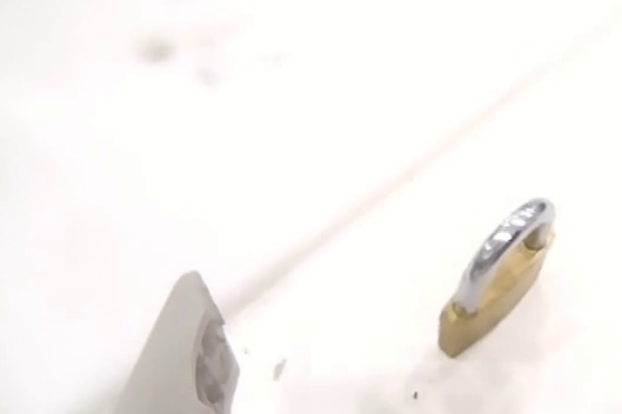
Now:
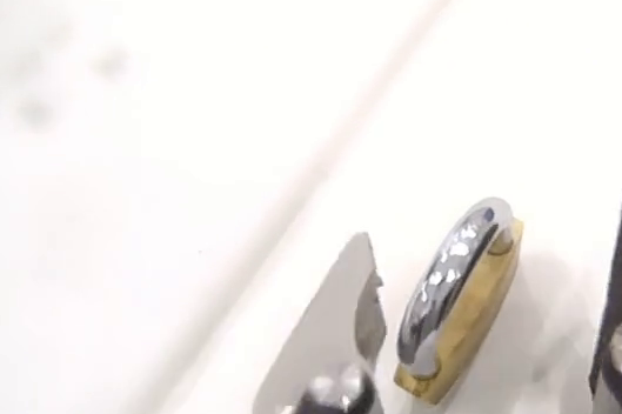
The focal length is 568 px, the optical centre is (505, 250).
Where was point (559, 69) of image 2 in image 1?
[599, 148]
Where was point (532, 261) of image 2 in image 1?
[551, 271]
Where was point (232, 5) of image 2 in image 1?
[371, 40]
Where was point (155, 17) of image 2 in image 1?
[312, 33]
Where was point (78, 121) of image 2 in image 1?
[235, 88]
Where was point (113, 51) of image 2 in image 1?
[274, 47]
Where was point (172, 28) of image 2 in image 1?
[322, 44]
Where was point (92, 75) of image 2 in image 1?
[254, 60]
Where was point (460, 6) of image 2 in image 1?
[537, 86]
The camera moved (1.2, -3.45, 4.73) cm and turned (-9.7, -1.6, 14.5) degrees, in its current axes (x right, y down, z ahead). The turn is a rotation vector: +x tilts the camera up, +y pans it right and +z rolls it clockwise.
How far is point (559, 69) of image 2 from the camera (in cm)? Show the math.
In image 1: (599, 148)
Lens distortion: small
Without the rotation = (599, 148) rotated by (9.7, 1.6, -14.5) degrees = (578, 21)
Disparity in y = 21 - 69 = -48 px
Pixels from centre = 21 - 250 = -229 px
Depth = (focal length · move down - pixels from centre · move ahead) / disparity = (568 · (-3.45) - (-229) · 4.73) / (-48) = (-1959.6 - (-1083.17)) / (-48) = -876.43 / (-48) = 18.3 cm
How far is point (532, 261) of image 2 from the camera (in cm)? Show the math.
In image 1: (551, 271)
Lens distortion: small
Without the rotation = (551, 271) rotated by (9.7, 1.6, -14.5) degrees = (559, 161)
Disparity in y = 161 - 261 = -100 px
Pixels from centre = 161 - 250 = -89 px
Depth = (focal length · move down - pixels from centre · move ahead) / disparity = (568 · (-3.45) - (-89) · 4.73) / (-100) = (-1959.6 - (-420.97)) / (-100) = -1538.63 / (-100) = 15.4 cm
